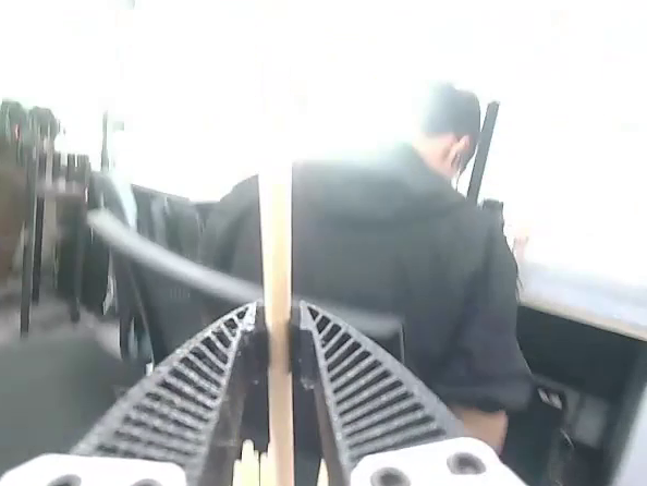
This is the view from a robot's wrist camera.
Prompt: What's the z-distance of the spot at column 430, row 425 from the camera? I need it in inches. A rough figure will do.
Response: 3 inches

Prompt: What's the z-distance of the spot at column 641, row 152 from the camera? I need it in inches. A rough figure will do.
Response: 57 inches

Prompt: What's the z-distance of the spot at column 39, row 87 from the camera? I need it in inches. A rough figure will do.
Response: 79 inches

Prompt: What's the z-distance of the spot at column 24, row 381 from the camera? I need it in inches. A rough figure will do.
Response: 22 inches

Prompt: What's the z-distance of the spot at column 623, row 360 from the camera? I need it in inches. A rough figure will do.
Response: 48 inches

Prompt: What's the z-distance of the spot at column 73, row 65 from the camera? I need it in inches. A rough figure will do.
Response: 81 inches

